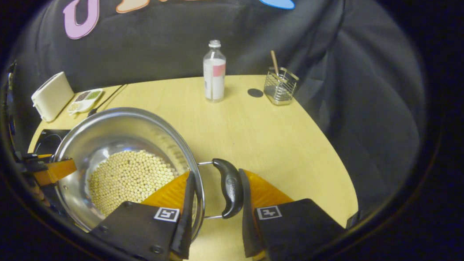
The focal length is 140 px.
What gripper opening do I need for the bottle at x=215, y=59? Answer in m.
0.060
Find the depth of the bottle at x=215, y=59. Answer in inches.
14.0
